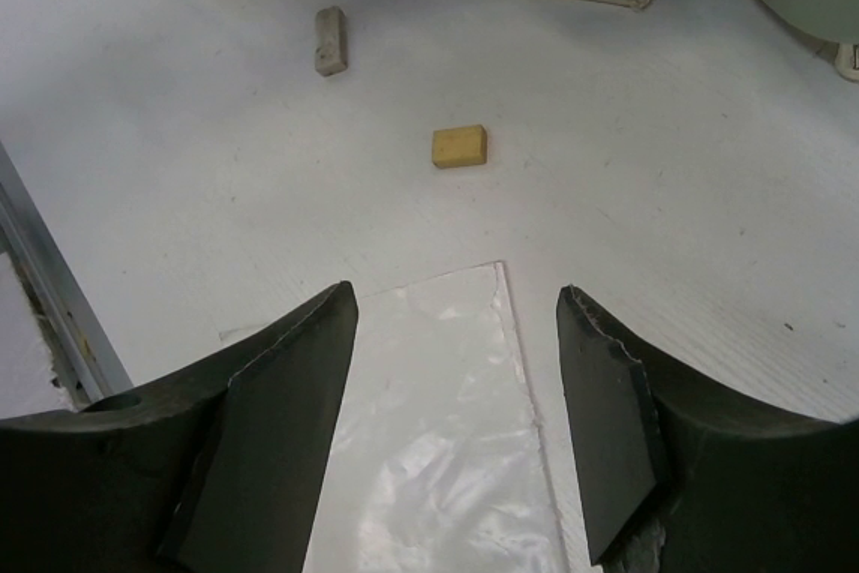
Question: If the gripper must move away from the grey eraser located at 332,20, should it shift right or left in this view?
Answer: Right.

Question: Viewing this photo on a small screen that starts at the top and scrolls down, which of the grey eraser located at 332,20 or the small tan block located at 457,147 comes into view last?
Answer: The small tan block.

